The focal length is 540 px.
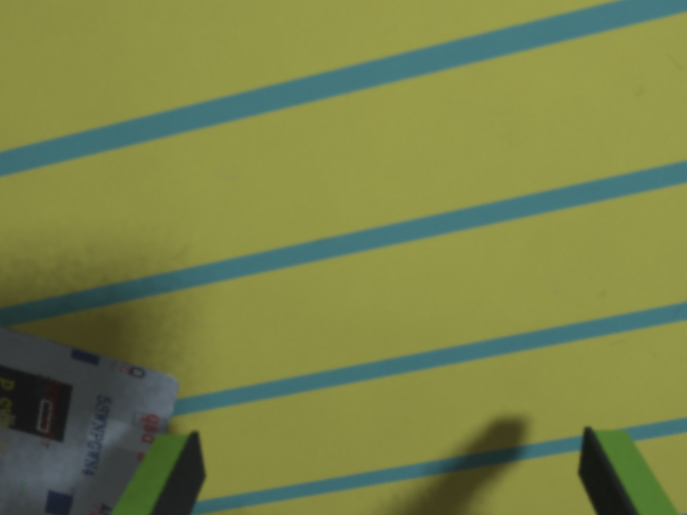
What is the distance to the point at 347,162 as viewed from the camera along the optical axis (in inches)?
4.58

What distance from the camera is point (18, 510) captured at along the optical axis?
0.538 ft

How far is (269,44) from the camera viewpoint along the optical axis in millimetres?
108

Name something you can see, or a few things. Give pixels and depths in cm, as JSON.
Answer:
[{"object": "card", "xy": [44, 446], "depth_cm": 15.3}]

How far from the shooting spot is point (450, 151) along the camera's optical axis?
4.47 inches

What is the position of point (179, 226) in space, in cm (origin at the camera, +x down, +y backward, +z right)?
(-0.7, -12.5, -3.7)

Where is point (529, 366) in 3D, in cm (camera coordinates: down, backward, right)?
(2.8, -13.4, 4.7)

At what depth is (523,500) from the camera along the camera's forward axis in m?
0.152

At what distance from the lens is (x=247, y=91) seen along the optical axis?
11.2cm

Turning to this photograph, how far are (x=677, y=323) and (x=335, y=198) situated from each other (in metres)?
0.088

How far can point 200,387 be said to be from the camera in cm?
14.3

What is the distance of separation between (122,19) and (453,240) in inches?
3.23

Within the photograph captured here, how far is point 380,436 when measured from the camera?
14.6 centimetres
